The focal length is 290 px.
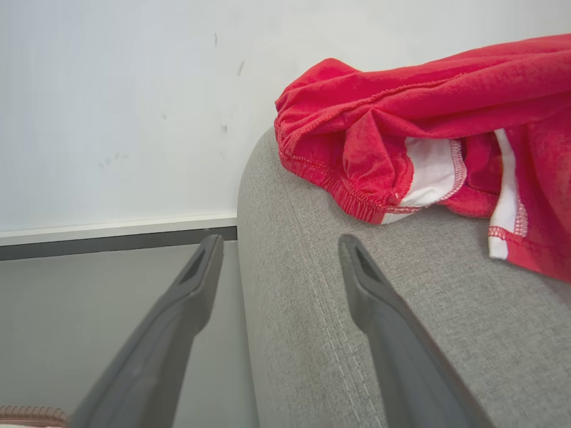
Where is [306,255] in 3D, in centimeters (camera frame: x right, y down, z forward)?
(1.3, 2.7, 18.6)

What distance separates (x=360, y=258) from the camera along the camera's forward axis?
96 mm

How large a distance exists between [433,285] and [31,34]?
52.1 cm

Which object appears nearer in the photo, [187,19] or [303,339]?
[303,339]

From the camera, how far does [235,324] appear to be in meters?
0.47

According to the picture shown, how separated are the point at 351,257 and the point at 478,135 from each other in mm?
136

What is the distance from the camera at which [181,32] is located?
390 mm

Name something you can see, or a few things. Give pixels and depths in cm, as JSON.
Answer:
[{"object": "seat", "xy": [446, 333], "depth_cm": 12.3}]

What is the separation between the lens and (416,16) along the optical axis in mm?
420

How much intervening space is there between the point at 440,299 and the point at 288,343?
88mm

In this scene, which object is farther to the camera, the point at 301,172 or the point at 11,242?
the point at 11,242

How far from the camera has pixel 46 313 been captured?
1.519 ft

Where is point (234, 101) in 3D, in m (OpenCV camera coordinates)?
(-0.077, -0.169, 0.451)

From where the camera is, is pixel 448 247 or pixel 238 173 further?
pixel 238 173

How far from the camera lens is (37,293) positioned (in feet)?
1.61

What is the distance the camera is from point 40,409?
0.25 m

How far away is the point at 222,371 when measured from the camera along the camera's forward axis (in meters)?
0.41

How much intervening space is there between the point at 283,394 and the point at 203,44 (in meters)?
0.43
